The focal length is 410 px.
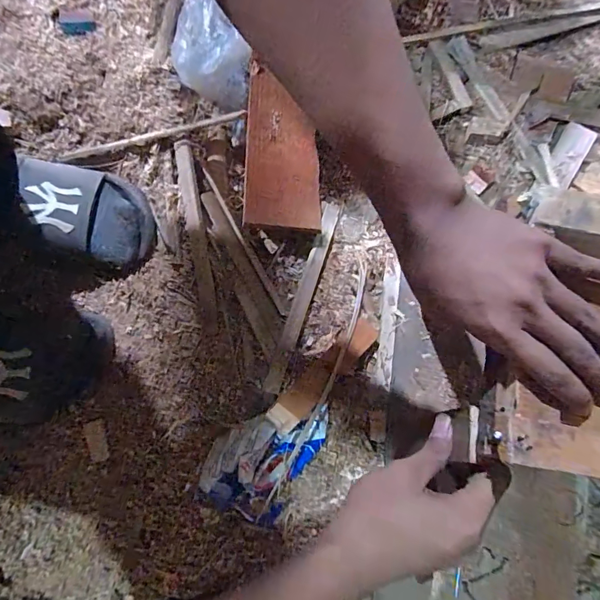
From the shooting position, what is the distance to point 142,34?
1.745 ft

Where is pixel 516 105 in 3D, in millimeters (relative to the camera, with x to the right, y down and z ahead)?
(270, -243, 510)

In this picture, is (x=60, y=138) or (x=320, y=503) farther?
(x=60, y=138)

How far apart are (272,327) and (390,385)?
0.485 feet

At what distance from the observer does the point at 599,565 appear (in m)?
0.429

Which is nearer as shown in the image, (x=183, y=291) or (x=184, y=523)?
(x=184, y=523)

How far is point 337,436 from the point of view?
447mm

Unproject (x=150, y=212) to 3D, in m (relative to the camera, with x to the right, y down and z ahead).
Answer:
(-0.176, -0.103, 0.482)

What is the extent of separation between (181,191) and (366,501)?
1.269ft

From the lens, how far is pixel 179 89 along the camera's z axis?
0.504 m

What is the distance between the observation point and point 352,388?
0.460 meters

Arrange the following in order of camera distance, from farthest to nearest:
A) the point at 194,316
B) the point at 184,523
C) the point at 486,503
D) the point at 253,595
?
the point at 194,316, the point at 184,523, the point at 486,503, the point at 253,595

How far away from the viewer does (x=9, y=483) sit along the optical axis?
436mm

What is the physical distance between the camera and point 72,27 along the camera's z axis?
53.6 cm

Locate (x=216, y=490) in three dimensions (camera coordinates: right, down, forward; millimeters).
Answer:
(-83, 190, 407)

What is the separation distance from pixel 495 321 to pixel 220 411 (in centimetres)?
30.0

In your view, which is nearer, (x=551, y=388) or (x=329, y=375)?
(x=551, y=388)

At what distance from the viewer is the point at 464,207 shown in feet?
0.882

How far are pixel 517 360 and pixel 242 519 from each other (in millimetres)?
325

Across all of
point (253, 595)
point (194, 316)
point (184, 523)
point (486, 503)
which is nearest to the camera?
point (253, 595)

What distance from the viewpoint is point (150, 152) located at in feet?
1.623

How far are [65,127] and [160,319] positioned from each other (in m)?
0.276

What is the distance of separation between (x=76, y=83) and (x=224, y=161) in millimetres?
216
